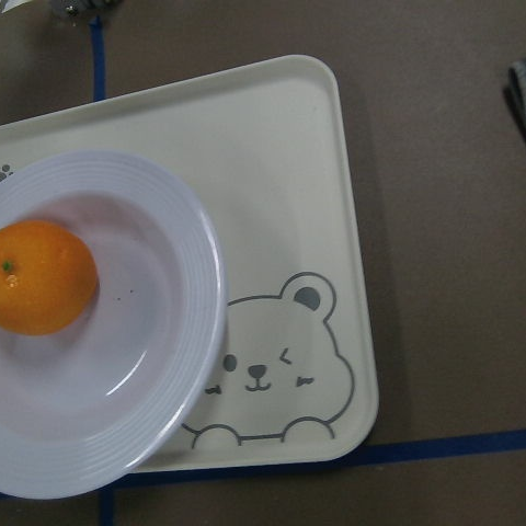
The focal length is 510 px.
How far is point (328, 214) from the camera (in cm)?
32.9
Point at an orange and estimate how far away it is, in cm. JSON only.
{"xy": [35, 278], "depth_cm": 30.6}
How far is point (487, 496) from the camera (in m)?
0.267
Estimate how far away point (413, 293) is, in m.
0.303
